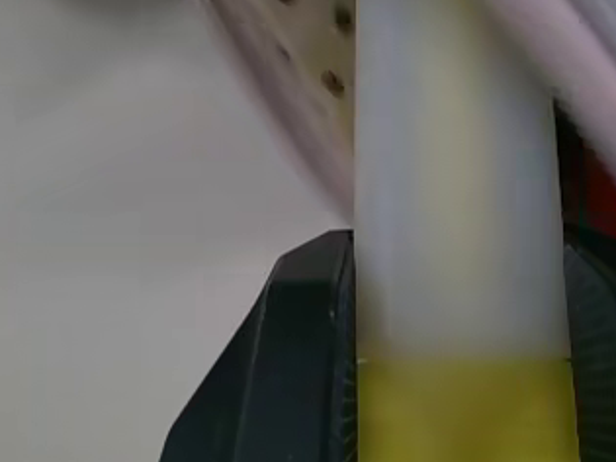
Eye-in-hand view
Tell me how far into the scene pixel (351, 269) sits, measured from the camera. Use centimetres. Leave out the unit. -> 8.8
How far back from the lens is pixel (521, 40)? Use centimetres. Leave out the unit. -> 8.2
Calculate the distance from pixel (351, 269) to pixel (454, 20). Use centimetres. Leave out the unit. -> 3.1
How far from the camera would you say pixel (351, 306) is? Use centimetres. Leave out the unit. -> 8.6
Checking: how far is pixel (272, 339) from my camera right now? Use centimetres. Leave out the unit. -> 7.4
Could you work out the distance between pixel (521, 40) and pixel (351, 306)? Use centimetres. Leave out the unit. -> 3.5
